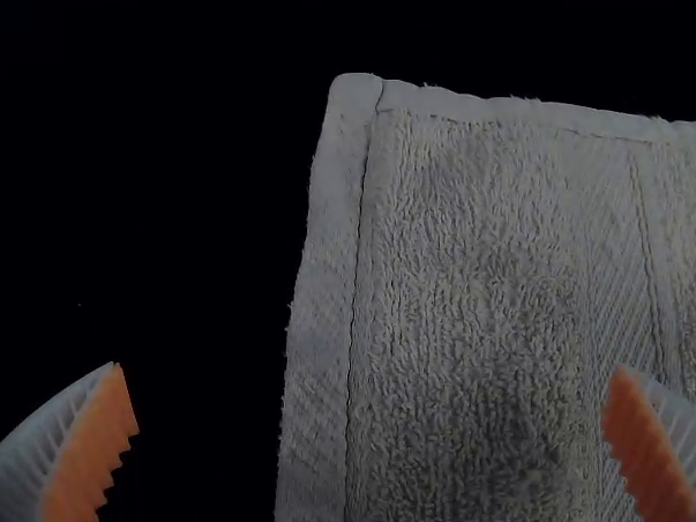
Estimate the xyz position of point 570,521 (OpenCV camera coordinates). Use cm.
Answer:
(4.7, 5.5, 11.8)

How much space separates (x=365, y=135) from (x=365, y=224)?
0.024 m

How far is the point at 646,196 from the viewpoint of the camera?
0.145 meters

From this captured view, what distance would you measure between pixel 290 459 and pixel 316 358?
22 millimetres

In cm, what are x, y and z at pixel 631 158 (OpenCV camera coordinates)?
(7.4, -2.7, 15.1)

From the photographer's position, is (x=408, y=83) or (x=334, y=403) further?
(x=408, y=83)

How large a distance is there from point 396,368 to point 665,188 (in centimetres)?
8.5

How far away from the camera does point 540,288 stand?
0.136m

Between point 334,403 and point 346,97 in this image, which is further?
point 346,97

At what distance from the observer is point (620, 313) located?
0.134m

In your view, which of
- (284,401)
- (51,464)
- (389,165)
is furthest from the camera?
(389,165)

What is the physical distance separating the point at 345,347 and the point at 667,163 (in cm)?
9.9

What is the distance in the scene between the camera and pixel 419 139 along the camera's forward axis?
5.97 inches

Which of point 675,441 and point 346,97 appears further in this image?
point 346,97

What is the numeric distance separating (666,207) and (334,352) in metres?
0.091

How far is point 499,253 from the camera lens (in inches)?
5.49

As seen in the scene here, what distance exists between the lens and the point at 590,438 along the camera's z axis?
0.125m

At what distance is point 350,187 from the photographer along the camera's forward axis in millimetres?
147

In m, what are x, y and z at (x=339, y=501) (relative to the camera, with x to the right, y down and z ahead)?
(-0.002, 0.048, 0.121)

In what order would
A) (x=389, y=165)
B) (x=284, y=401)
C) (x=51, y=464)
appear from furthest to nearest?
(x=389, y=165), (x=284, y=401), (x=51, y=464)

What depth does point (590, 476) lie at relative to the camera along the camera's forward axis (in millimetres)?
122

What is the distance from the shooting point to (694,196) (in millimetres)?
145

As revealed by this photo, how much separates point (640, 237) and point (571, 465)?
2.27 inches
